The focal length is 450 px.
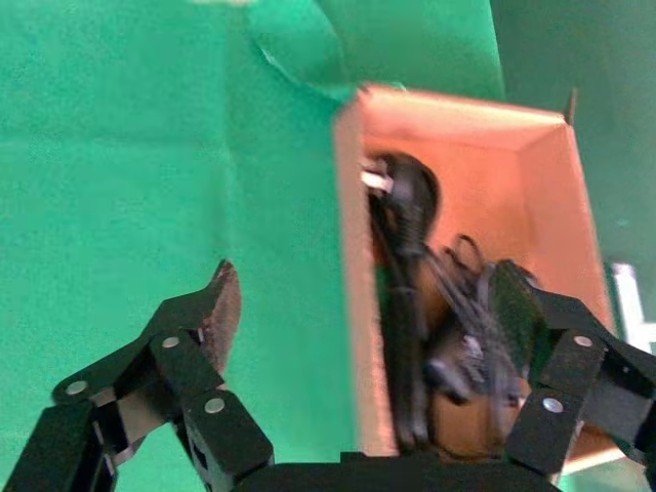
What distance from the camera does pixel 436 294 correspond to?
1.077 ft

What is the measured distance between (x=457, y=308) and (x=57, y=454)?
0.288 m

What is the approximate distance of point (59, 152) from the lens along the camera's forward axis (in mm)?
249

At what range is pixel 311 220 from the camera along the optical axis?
0.304 m

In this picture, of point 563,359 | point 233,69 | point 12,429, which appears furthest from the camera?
point 233,69

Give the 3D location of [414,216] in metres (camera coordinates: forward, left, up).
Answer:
(0.308, -0.060, 0.020)

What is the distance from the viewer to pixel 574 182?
1.146 ft

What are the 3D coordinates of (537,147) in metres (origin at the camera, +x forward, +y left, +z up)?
(0.381, -0.180, 0.085)

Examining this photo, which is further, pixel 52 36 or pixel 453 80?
pixel 453 80

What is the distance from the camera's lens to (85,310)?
239mm

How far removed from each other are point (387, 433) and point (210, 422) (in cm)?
19.0

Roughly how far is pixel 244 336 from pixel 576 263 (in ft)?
0.849

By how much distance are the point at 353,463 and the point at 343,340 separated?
0.749ft

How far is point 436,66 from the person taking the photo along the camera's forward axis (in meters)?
0.384

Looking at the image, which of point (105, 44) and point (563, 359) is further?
point (105, 44)

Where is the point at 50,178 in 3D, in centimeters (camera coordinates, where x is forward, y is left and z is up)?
(24.5, 15.1, 3.7)

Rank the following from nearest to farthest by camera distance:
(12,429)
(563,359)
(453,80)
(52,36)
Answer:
(563,359), (12,429), (52,36), (453,80)

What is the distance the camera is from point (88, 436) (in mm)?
82

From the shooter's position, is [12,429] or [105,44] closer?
[12,429]

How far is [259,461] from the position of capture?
7.2 centimetres

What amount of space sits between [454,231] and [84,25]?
0.936 ft

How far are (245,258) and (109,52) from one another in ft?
0.489

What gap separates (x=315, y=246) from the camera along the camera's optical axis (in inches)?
11.86
